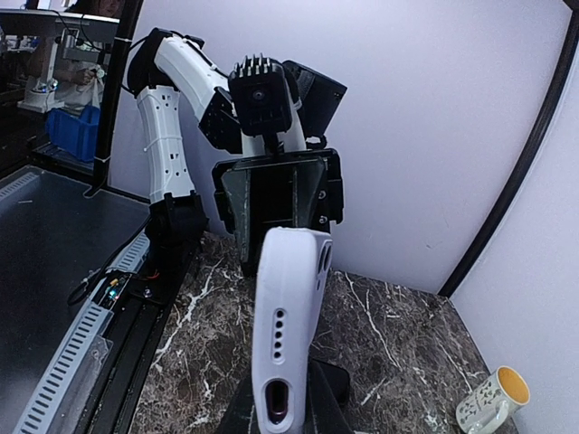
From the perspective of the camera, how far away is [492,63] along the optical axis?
56.6 centimetres

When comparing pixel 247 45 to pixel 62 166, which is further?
pixel 62 166

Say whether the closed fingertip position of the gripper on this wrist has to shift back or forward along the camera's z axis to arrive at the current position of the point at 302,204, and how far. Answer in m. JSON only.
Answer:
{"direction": "forward", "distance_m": 0.104}

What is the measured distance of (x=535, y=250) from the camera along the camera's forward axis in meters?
0.58

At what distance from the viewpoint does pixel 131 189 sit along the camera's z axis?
0.70 m

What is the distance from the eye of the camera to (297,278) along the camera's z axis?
0.206 ft

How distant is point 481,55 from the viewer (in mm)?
559

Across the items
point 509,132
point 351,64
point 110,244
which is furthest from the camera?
point 509,132

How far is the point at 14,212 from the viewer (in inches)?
18.72

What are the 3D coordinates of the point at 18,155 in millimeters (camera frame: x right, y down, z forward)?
(-735, -173, 641)

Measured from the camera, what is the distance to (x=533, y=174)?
2.083 feet

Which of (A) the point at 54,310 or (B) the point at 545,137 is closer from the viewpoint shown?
(A) the point at 54,310

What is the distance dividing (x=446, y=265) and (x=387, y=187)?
339mm

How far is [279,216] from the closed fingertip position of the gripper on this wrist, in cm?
15.2

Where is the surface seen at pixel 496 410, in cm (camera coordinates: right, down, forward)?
(34.4, 30.8, 34.4)

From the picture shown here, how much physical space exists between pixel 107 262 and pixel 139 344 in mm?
177

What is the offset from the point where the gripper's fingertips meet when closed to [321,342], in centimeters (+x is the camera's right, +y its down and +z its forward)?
(7.1, 16.6, 41.7)

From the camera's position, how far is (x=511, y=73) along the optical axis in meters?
0.57

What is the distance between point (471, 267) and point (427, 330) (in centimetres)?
29.7

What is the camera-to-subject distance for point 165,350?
39.2 cm

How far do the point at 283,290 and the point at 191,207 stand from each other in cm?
44.2

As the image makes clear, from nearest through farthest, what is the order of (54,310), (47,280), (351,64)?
1. (54,310)
2. (47,280)
3. (351,64)

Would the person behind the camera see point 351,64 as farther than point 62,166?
No

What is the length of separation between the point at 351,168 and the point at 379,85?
198mm

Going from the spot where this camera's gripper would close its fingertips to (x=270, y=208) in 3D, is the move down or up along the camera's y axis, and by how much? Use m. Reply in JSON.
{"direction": "up", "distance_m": 0.059}

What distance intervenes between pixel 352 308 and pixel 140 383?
0.44m

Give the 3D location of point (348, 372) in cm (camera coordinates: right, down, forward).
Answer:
(11.3, 25.8, 46.7)
